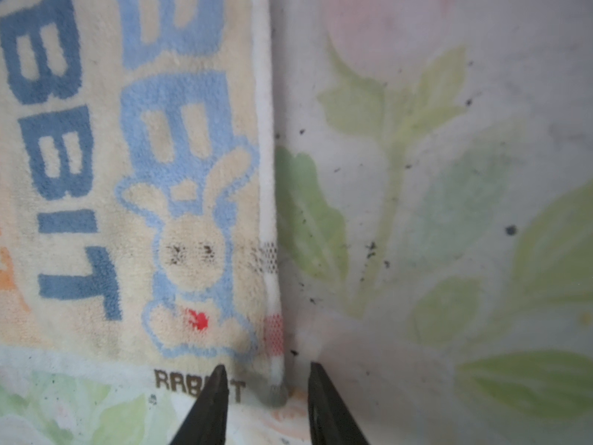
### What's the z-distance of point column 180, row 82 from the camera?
86 mm

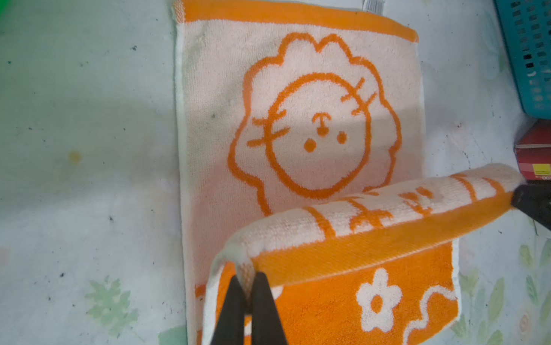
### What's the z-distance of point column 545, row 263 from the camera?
424 mm

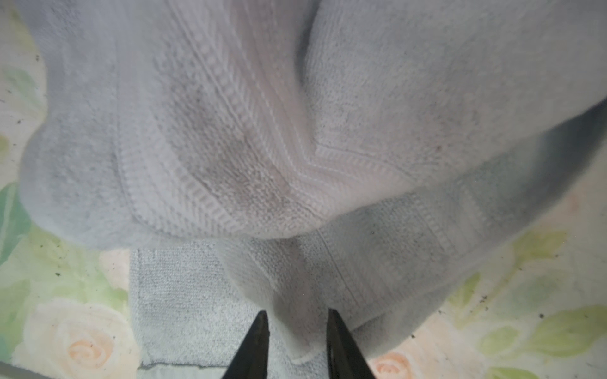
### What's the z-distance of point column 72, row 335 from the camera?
139 mm

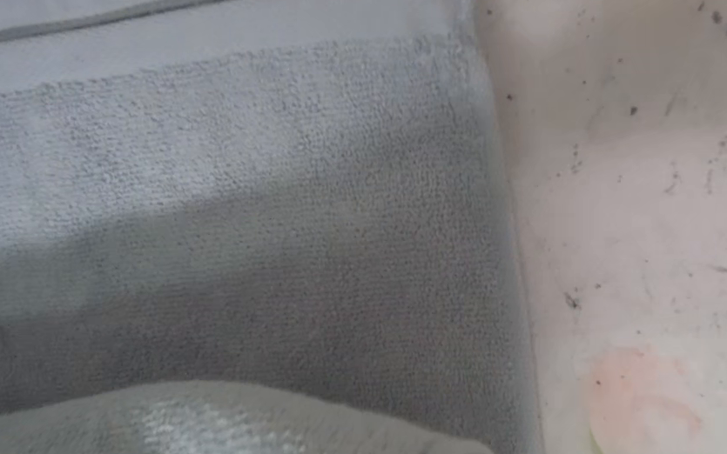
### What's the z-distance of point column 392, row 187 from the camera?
175 mm

